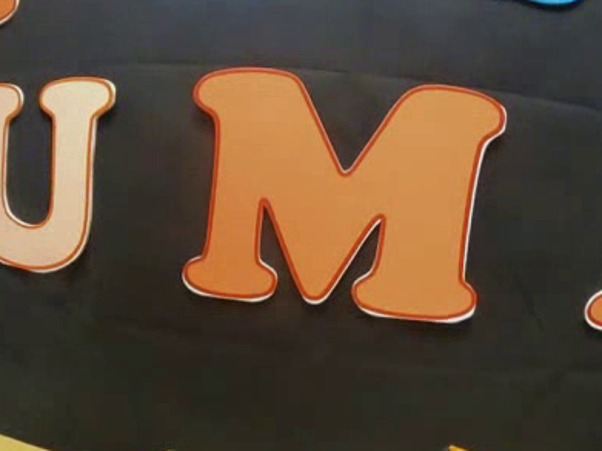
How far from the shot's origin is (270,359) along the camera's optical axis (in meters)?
0.564

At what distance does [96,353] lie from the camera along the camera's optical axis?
1.950 feet

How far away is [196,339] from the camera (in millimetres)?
572

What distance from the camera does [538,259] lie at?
50.8 centimetres

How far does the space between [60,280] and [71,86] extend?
0.283m

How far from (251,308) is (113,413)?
0.918 ft

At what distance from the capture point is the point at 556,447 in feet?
1.757

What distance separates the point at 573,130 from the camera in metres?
0.488

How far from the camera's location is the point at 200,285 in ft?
1.830

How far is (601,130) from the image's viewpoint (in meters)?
0.483

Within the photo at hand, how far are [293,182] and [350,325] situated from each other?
19.3 centimetres

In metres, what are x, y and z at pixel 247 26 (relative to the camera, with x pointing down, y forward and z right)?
(-0.259, 0.524, -0.062)

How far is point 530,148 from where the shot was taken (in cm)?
49.7

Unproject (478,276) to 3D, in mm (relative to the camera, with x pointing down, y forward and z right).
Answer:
(63, 519, 196)

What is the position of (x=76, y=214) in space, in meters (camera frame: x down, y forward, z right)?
(-0.017, 0.571, -0.280)

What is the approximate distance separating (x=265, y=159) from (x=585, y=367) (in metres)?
0.481

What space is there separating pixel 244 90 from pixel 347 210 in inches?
7.43

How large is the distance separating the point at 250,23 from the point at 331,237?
29.3 centimetres
